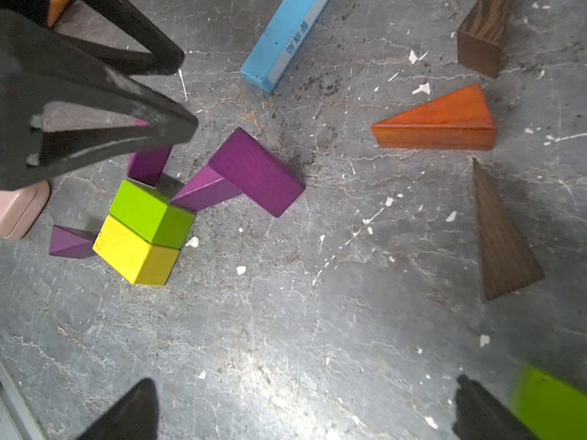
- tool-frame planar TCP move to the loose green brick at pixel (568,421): 0.10 metres to the right; 0.04 metres down
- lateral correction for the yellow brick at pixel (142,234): left
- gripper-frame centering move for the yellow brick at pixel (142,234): 0.13 metres to the left; 0.04 metres down
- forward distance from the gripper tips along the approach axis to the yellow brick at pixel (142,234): 0.15 metres
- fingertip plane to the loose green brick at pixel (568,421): 0.02 metres
